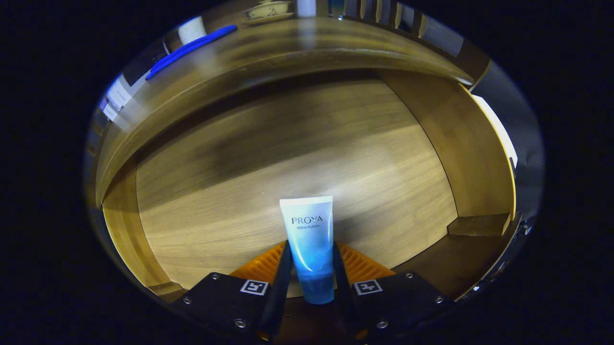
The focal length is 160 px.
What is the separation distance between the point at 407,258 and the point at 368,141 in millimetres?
163

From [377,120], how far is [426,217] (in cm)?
14.6

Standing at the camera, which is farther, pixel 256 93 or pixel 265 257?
pixel 256 93

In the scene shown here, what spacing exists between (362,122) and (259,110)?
12.8 cm

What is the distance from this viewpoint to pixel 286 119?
0.559ft

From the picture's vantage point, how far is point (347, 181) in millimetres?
154

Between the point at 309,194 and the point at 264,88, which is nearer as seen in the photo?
the point at 309,194

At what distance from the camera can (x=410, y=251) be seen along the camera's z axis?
0.136 meters

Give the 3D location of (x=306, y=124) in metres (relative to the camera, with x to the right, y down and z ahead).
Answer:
(-0.005, -0.070, 0.168)

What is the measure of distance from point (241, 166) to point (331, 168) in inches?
3.84

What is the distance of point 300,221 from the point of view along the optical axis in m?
0.122

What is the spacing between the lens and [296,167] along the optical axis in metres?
0.158

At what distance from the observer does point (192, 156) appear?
0.164 meters

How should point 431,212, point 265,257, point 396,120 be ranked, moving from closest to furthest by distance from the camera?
point 265,257 → point 431,212 → point 396,120

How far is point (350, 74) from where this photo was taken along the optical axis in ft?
0.613

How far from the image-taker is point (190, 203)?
0.498 ft

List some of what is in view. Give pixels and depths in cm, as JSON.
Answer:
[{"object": "blue-and-white cosmetic tube", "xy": [309, 239], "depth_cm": 11.9}, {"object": "open wooden drawer", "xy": [288, 157], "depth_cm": 16.0}]

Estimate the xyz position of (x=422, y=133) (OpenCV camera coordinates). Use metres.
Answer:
(0.149, -0.070, 0.163)
